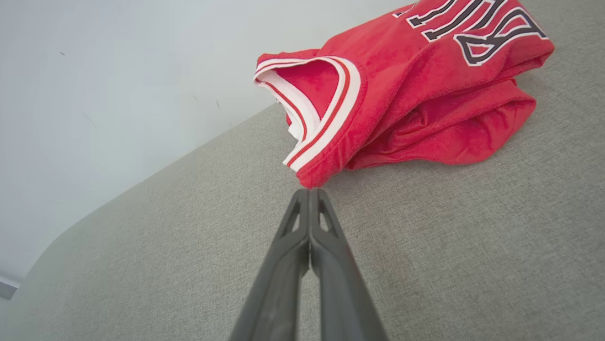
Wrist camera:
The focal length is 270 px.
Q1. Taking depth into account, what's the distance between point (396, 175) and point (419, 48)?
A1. Just about 9.4 centimetres.

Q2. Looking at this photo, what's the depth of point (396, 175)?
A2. About 20.3 centimetres.

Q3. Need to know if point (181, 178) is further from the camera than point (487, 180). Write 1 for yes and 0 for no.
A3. 1

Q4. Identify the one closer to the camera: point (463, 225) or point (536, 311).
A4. Point (536, 311) is nearer the lens.

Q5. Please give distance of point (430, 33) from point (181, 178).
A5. Roughly 35.2 centimetres.

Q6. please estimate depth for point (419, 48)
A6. I'd say 18.9 centimetres.

